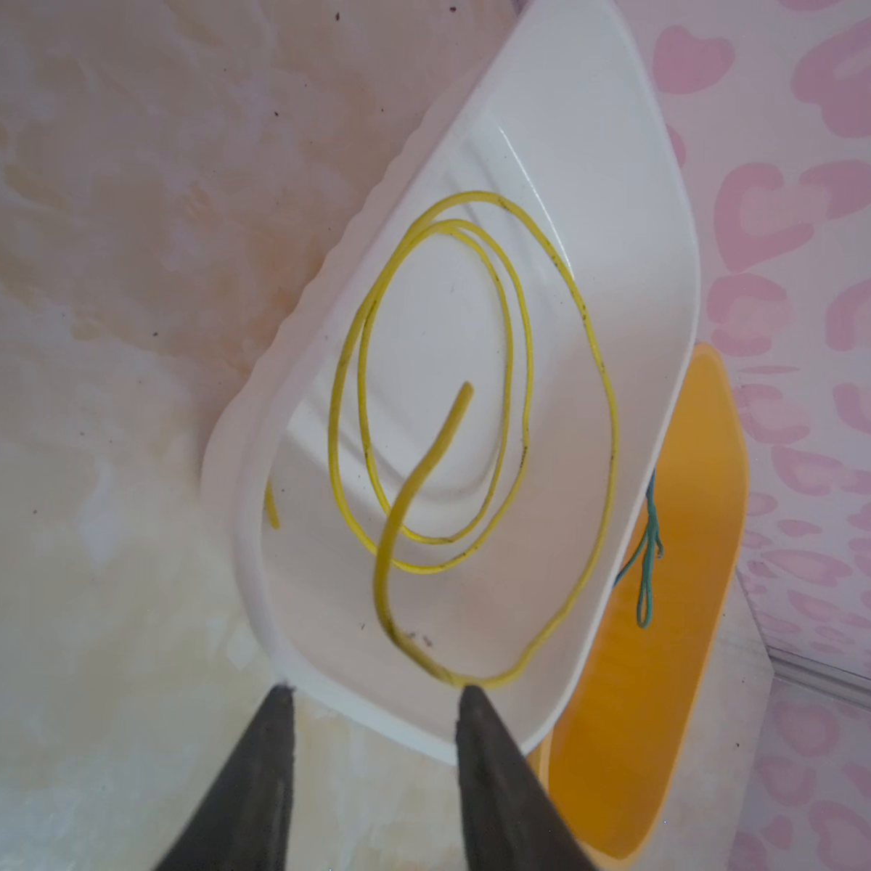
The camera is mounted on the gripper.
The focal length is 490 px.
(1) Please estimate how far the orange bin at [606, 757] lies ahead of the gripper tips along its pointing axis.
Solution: It's 11.9 cm.
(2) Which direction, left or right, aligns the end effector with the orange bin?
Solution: Easy: right.
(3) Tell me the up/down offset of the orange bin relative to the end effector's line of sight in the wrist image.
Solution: 20.7 cm down.
